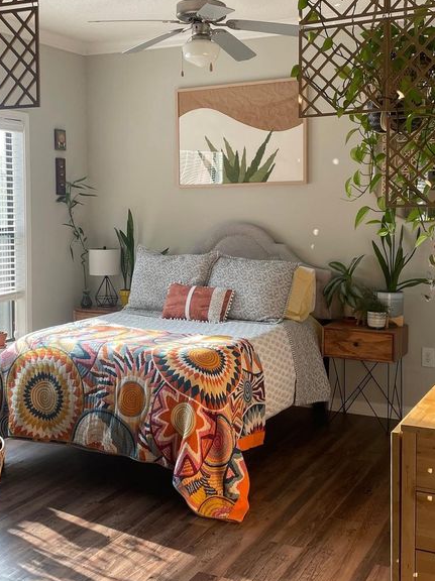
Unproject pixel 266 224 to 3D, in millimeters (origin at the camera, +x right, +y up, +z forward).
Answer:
(356, 480, 5658)

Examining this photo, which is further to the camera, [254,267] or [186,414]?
[254,267]

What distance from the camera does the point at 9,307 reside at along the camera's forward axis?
576cm

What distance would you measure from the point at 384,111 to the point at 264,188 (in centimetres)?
319

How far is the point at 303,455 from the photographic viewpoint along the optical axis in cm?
458

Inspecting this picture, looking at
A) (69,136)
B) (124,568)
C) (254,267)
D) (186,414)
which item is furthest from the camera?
(69,136)

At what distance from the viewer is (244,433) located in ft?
13.3

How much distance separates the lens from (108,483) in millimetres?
4066

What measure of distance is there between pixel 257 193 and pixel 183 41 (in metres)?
1.28

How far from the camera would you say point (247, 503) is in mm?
3745

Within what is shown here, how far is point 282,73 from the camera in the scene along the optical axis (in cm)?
551

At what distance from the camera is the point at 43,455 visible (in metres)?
4.50

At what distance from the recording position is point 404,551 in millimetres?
2624

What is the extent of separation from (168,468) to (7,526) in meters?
0.86

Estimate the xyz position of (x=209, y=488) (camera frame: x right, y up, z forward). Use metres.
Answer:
(-0.04, -0.91, 3.66)

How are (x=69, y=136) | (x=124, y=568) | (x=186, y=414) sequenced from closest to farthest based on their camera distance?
(x=124, y=568)
(x=186, y=414)
(x=69, y=136)

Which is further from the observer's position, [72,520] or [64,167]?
[64,167]

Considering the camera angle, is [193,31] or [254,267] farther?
[254,267]

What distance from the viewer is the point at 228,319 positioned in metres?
5.09

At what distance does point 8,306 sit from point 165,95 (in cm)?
199

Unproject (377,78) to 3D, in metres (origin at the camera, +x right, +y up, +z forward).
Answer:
(0.51, 0.68, 2.49)

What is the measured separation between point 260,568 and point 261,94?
3.48 meters

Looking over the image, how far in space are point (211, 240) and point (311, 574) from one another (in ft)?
10.2
